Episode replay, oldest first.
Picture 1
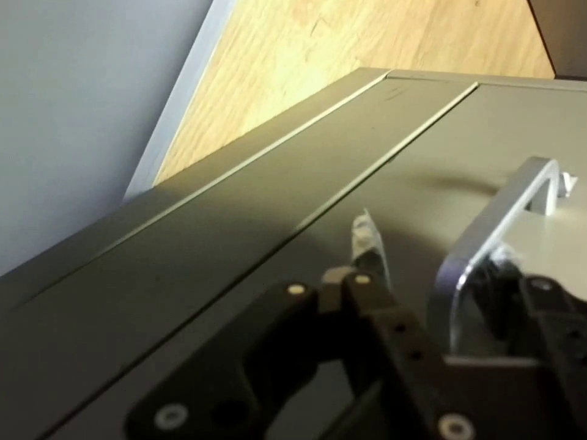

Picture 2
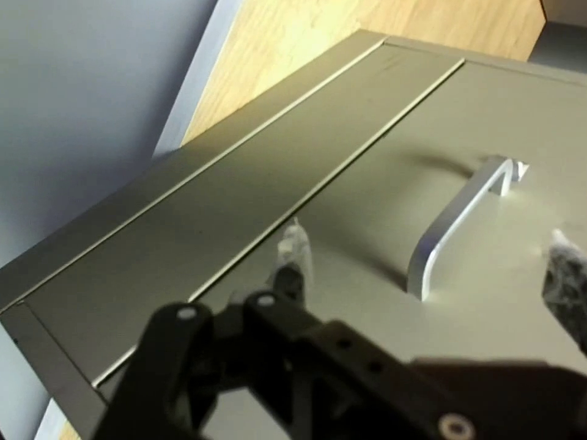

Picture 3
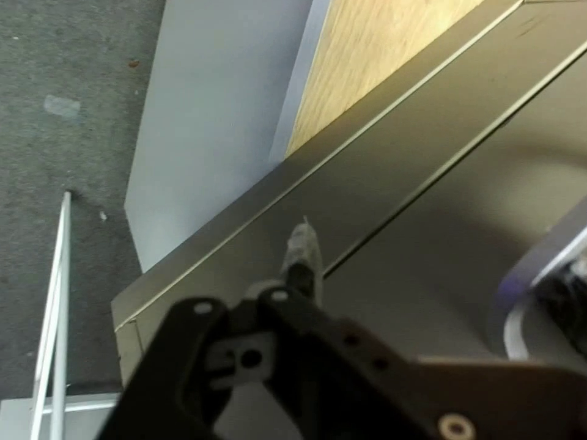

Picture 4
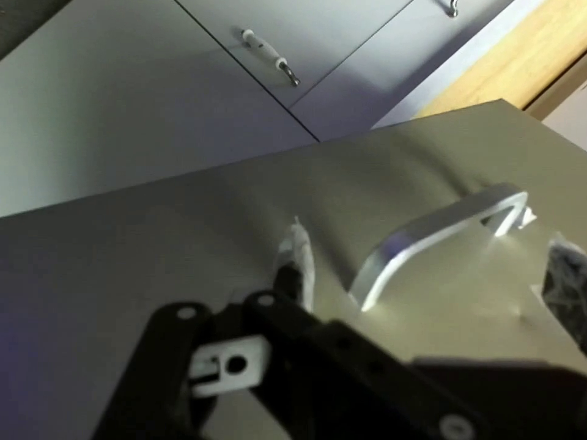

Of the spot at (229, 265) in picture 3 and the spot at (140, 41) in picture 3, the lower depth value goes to the spot at (229, 265) in picture 3.
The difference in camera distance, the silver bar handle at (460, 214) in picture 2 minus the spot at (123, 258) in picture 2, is -2.3 in.
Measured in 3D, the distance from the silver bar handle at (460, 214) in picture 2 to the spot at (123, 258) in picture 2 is 7.5 in.
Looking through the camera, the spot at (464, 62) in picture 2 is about 14.3 in away.
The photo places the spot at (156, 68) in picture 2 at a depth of 14.9 in.
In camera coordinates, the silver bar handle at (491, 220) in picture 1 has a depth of 6.1 in.
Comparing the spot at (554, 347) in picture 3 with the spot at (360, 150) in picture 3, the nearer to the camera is the spot at (554, 347) in picture 3.
